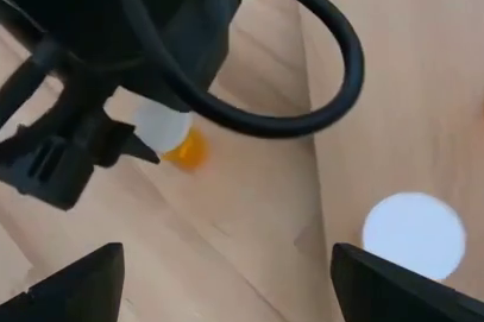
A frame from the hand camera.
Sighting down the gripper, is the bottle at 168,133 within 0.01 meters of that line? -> No.
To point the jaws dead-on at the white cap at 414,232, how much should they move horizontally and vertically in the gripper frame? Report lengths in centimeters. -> Right: 9.6 centimeters, down: 2.8 centimeters.
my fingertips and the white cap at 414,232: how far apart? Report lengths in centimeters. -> 12.3 centimeters.
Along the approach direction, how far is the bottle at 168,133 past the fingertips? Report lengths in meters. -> 0.179 meters.
